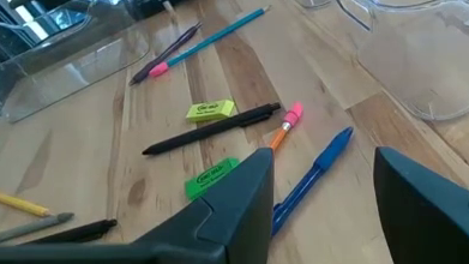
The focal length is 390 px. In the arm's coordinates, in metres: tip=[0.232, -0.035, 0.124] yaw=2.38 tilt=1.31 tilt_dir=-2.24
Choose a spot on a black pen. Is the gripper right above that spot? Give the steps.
Black pen: pixel (258, 114)
Going straight down, the gripper lands: below the picture
Error right in the picture ~ -0.091 m
Error up in the picture ~ 0.206 m
Picture right, in the arm's axes = (cos(yaw), sin(yaw)) = (cos(2.38), sin(2.38)) = (-0.724, 0.690)
Picture up, in the arm's axes = (-sin(yaw), cos(yaw)) = (-0.690, -0.724)
Move = error right * picture right + error up * picture up = -0.091 * (-0.724, 0.690) + 0.206 * (-0.690, -0.724) = (-0.076, -0.212) m
New position = tip + move = (0.232, -0.035) + (-0.076, -0.212) = (0.156, -0.247) m
Distance to move = sqrt((-0.076)**2 + (-0.212)**2) = 0.225 m
Lined up (within 0.02 m)? 0.225 >= 0.02, so no
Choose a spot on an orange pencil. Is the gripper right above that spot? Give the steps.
Orange pencil: pixel (293, 114)
Going straight down, the gripper lands: below the picture
Error right in the picture ~ -0.057 m
Error up in the picture ~ 0.192 m
Picture right, in the arm's axes = (cos(yaw), sin(yaw)) = (cos(2.38), sin(2.38)) = (-0.724, 0.690)
Picture up, in the arm's axes = (-sin(yaw), cos(yaw)) = (-0.690, -0.724)
Move = error right * picture right + error up * picture up = -0.057 * (-0.724, 0.690) + 0.192 * (-0.690, -0.724) = (-0.091, -0.178) m
New position = tip + move = (0.232, -0.035) + (-0.091, -0.178) = (0.141, -0.213) m
Distance to move = sqrt((-0.091)**2 + (-0.178)**2) = 0.200 m
Lined up (within 0.02 m)? 0.200 >= 0.02, so no
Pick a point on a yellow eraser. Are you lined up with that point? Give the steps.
Yellow eraser: pixel (216, 109)
Going straight down, the gripper lands: below the picture
Error right in the picture ~ -0.139 m
Error up in the picture ~ 0.231 m
Picture right, in the arm's axes = (cos(yaw), sin(yaw)) = (cos(2.38), sin(2.38)) = (-0.724, 0.690)
Picture up, in the arm's axes = (-sin(yaw), cos(yaw)) = (-0.690, -0.724)
Move = error right * picture right + error up * picture up = -0.139 * (-0.724, 0.690) + 0.231 * (-0.690, -0.724) = (-0.059, -0.263) m
New position = tip + move = (0.232, -0.035) + (-0.059, -0.263) = (0.173, -0.298) m
Distance to move = sqrt((-0.059)**2 + (-0.263)**2) = 0.270 m
Lined up (within 0.02 m)? 0.270 >= 0.02, so no
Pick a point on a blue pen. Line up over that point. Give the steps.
Blue pen: pixel (286, 208)
Going straight down, the gripper lands: below the picture
Error right in the picture ~ -0.064 m
Error up in the picture ~ 0.096 m
Picture right, in the arm's axes = (cos(yaw), sin(yaw)) = (cos(2.38), sin(2.38)) = (-0.724, 0.690)
Picture up, in the arm's axes = (-sin(yaw), cos(yaw)) = (-0.690, -0.724)
Move = error right * picture right + error up * picture up = -0.064 * (-0.724, 0.690) + 0.096 * (-0.690, -0.724) = (-0.020, -0.114) m
New position = tip + move = (0.232, -0.035) + (-0.020, -0.114) = (0.212, -0.149) m
Distance to move = sqrt((-0.020)**2 + (-0.114)**2) = 0.116 m
Already lined up (within 0.02 m)? 0.116 >= 0.02, so no
